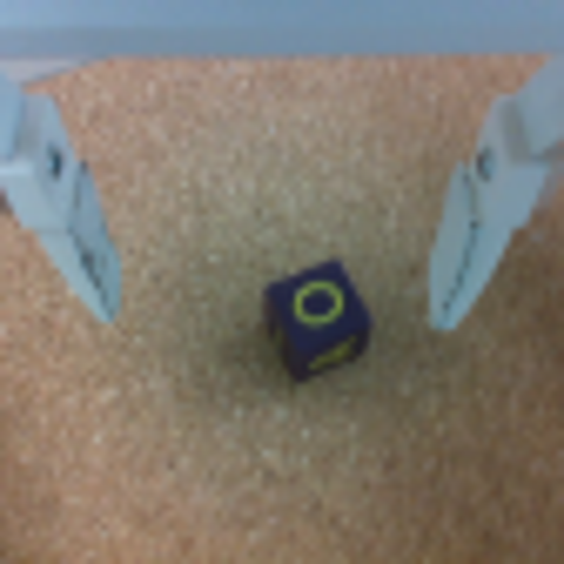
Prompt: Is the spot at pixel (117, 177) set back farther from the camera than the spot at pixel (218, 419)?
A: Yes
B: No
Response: A: Yes

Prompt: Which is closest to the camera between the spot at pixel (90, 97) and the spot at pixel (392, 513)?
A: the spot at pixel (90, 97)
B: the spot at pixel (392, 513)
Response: B: the spot at pixel (392, 513)

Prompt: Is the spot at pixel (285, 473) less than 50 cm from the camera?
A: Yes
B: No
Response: A: Yes

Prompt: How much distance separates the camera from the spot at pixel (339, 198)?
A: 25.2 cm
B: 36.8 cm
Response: B: 36.8 cm

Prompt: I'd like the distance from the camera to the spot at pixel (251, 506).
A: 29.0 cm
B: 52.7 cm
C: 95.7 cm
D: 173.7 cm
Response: A: 29.0 cm

